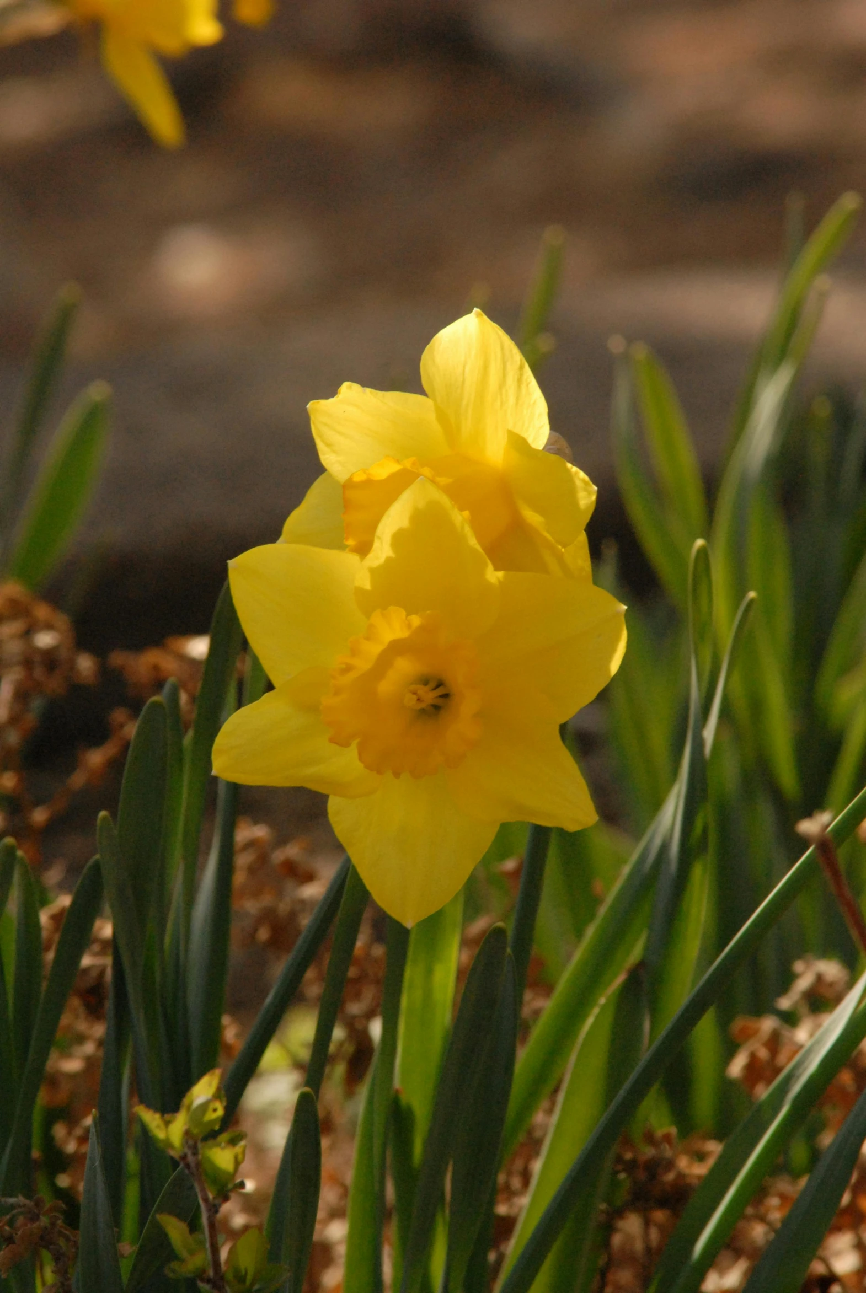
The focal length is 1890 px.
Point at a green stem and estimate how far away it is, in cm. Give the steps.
Pixel: (388, 1053)
Opposite edges: (380, 1234), (398, 921)
Span in the image = √((398 - 380)² + (1234 - 921)²) = 314 px
Actual span ≈ 7.0 cm
Distance from the camera = focal length × actual span / span in the image = 1890 × 7.0 / 314 = 42.1 cm
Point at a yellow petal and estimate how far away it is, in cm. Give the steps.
Pixel: (411, 843)
Opposite edges: (330, 799), (468, 875)
Span in the image = √((468 - 330)² + (875 - 799)²) = 158 px
Actual span ≈ 3.1 cm
Distance from the camera = focal length × actual span / span in the image = 1890 × 3.1 / 158 = 37.1 cm
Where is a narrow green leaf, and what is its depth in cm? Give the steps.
Pixel: (683, 836)
Opposite edges: (656, 1033), (706, 545)
Span in the image = √((706 - 656)² + (1033 - 545)²) = 491 px
Actual span ≈ 12.1 cm
Distance from the camera = focal length × actual span / span in the image = 1890 × 12.1 / 491 = 46.6 cm
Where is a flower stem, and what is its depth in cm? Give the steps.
Pixel: (337, 975)
Opposite edges: (314, 1094), (353, 867)
Span in the image = √((353 - 314)² + (1094 - 867)²) = 230 px
Actual span ≈ 5.0 cm
Distance from the camera = focal length × actual span / span in the image = 1890 × 5.0 / 230 = 41.1 cm
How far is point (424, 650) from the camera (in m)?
0.367
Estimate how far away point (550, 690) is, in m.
0.371
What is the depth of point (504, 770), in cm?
37.0
